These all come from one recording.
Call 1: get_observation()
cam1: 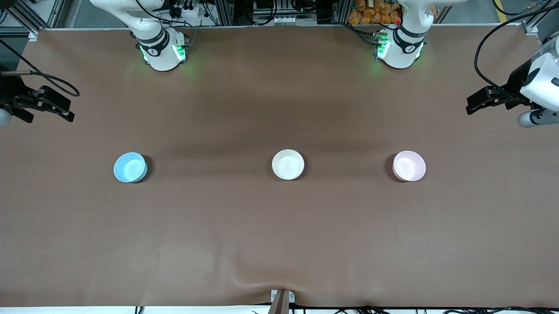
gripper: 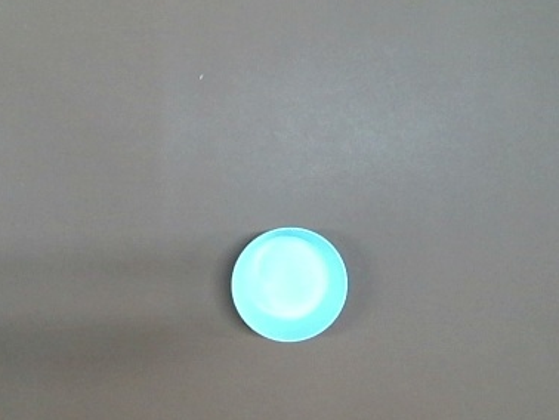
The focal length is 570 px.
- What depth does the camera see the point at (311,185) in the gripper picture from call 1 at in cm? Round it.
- 62 cm.
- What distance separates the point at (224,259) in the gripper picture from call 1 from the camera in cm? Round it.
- 61 cm.
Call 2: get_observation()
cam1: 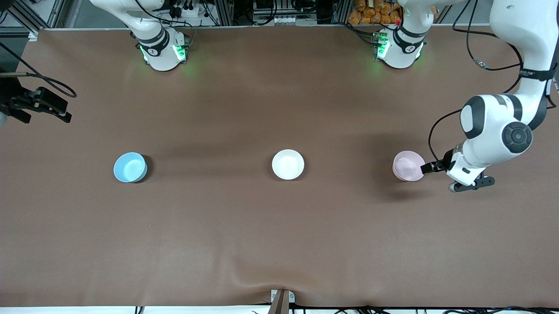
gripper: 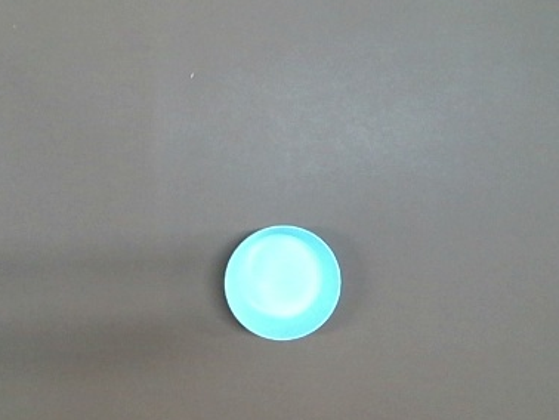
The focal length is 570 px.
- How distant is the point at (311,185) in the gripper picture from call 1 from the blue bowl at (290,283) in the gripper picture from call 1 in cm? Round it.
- 11 cm.
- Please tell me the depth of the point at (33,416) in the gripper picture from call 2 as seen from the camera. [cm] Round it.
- 60 cm.
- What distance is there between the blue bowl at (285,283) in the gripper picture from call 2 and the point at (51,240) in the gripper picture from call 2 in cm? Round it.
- 25 cm.
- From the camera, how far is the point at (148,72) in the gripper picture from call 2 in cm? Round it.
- 60 cm.
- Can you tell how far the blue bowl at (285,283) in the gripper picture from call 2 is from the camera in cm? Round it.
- 61 cm.
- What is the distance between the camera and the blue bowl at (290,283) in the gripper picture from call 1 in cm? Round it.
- 62 cm.
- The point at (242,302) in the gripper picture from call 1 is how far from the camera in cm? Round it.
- 60 cm.
